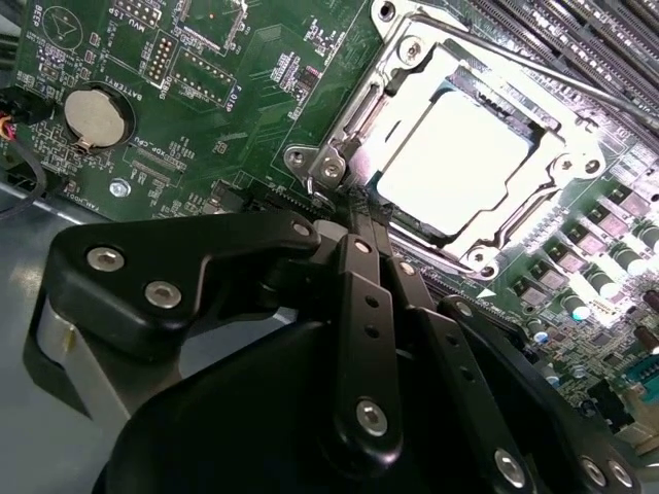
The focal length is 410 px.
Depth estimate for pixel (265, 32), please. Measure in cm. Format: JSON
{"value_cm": 12.9}
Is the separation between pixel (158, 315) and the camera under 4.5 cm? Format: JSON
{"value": false}
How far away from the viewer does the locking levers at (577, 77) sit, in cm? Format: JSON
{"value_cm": 13.3}
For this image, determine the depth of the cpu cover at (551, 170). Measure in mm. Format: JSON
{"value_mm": 146}
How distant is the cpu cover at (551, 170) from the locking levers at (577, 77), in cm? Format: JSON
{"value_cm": 3.1}
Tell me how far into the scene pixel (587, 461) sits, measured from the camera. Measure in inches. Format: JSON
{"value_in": 3.0}
